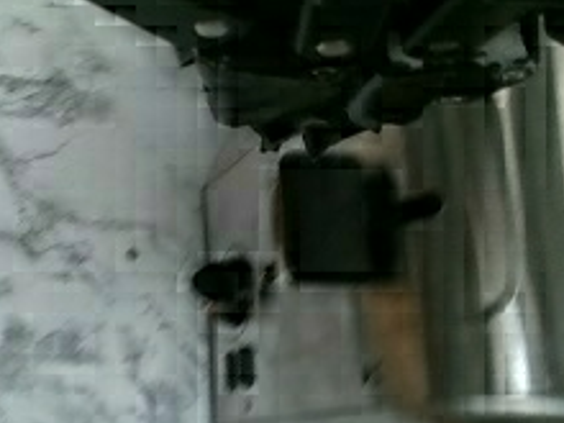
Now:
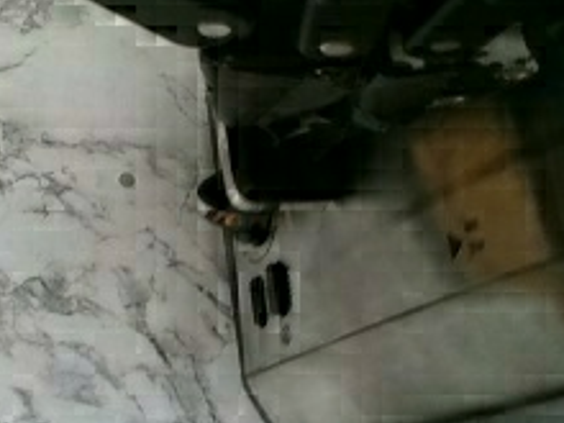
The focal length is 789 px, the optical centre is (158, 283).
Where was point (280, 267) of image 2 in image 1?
[248, 352]
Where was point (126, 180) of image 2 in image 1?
[132, 254]
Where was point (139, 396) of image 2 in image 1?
out of view
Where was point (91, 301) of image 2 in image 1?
[96, 354]
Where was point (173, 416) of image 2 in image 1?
out of view
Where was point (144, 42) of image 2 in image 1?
[154, 138]
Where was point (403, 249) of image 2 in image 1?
[335, 371]
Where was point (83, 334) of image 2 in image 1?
[88, 381]
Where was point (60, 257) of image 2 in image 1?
[75, 316]
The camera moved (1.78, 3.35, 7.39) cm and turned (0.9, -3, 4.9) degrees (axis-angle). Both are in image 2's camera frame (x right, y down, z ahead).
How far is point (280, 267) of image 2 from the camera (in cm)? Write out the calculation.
In image 1: (248, 352)
Lens distortion: small
Corrected for the turn = (248, 352) rotated by (-0.9, 3, -4.9) degrees = (296, 355)
Disparity in y = 355 − 267 = 88 px
Pixels from centre = 355 − 283 = 72 px
Depth = (focal length × move down − pixels from centre × move ahead) / disparity = (789 × 3.35 − 72 × 7.39) / 88 = (2643.15 − 532.08) / 88 = 2111.07 / 88 = 24.0 cm
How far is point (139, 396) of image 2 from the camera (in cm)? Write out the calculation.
In image 1: out of view, so can't triangulate
Depth by eye ≈ 27.8 cm
